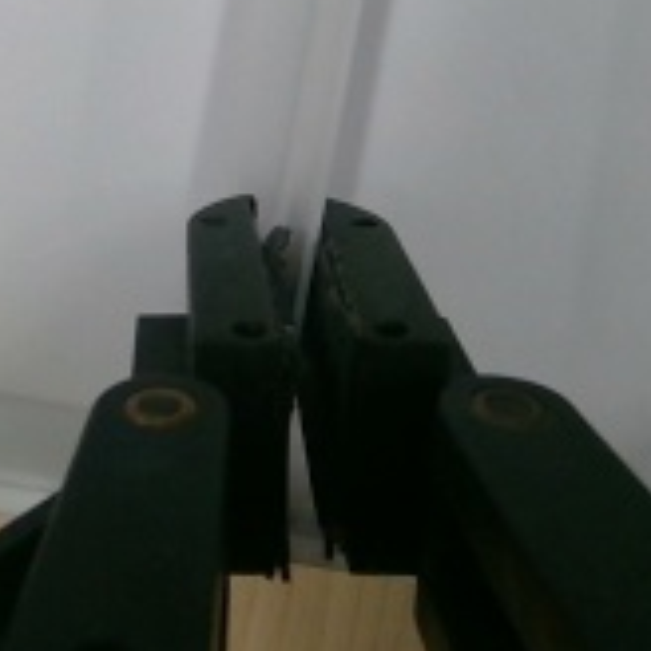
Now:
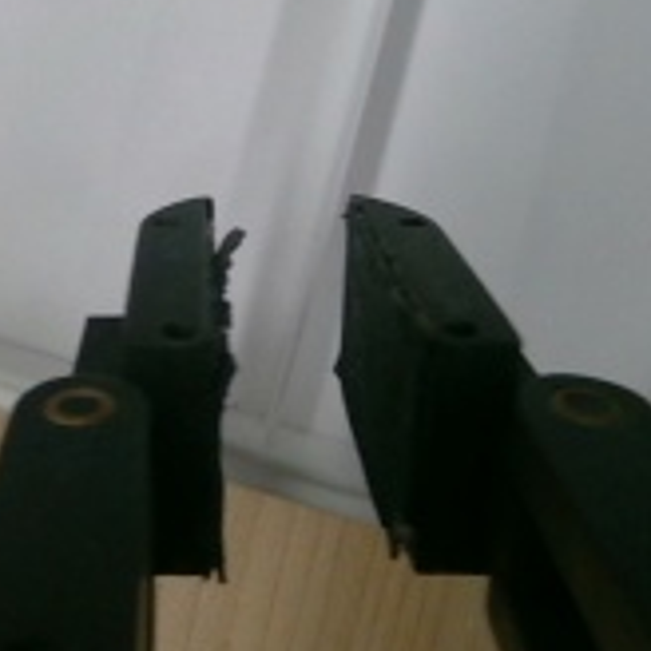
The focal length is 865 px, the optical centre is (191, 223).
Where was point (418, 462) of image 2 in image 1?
on the gripper
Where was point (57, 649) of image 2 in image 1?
on the gripper
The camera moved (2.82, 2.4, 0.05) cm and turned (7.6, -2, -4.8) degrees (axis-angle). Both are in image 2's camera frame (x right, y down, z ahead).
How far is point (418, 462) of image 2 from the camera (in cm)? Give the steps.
Same point in image 1: it moves with the camera, so can't triangulate
Depth by eye ≈ 7.7 cm
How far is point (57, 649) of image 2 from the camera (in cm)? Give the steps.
Same point in image 1: it moves with the camera, so can't triangulate
Depth by eye ≈ 4.9 cm
